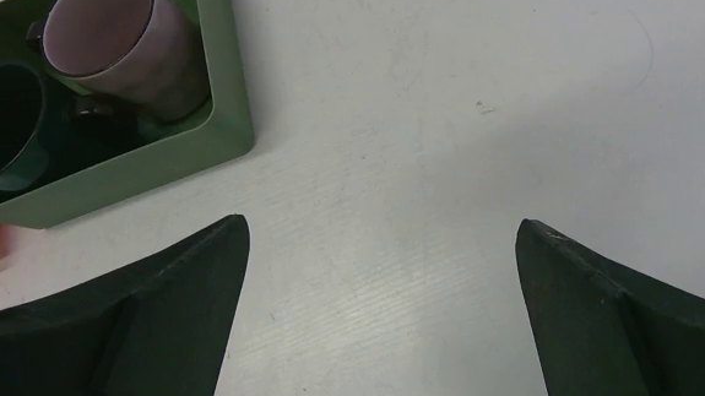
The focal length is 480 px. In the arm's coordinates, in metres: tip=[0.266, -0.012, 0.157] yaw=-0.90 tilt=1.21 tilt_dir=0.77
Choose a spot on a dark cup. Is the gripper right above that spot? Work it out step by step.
Dark cup: at (58, 133)
Spot straight below the gripper: (449, 281)
Error right in the image ≈ -0.244 m
Error up in the image ≈ 0.093 m
Image right, in the arm's axes = (cos(yaw), sin(yaw)) = (cos(-0.90), sin(-0.90)) = (0.622, -0.783)
Image up, in the arm's axes = (-sin(yaw), cos(yaw)) = (0.783, 0.622)
Move = error right × image right + error up × image up = -0.244 × (0.622, -0.783) + 0.093 × (0.783, 0.622) = (-0.079, 0.249) m
Target = tip + move = (0.266, -0.012) + (-0.079, 0.249) = (0.187, 0.237) m
Distance to move = √((-0.079)² + 0.249²) = 0.261 m
Lined up (within 0.02 m)? 0.261 ≥ 0.02, so no
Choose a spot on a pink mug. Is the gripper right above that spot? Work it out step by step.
Pink mug: at (115, 36)
Spot straight below the gripper: (449, 281)
Error right in the image ≈ -0.211 m
Error up in the image ≈ 0.160 m
Image right, in the arm's axes = (cos(yaw), sin(yaw)) = (cos(-0.90), sin(-0.90)) = (0.622, -0.783)
Image up, in the arm's axes = (-sin(yaw), cos(yaw)) = (0.783, 0.622)
Move = error right × image right + error up × image up = -0.211 × (0.622, -0.783) + 0.160 × (0.783, 0.622) = (-0.006, 0.265) m
Target = tip + move = (0.266, -0.012) + (-0.006, 0.265) = (0.260, 0.253) m
Distance to move = √((-0.006)² + 0.265²) = 0.265 m
Lined up (within 0.02 m)? 0.265 ≥ 0.02, so no
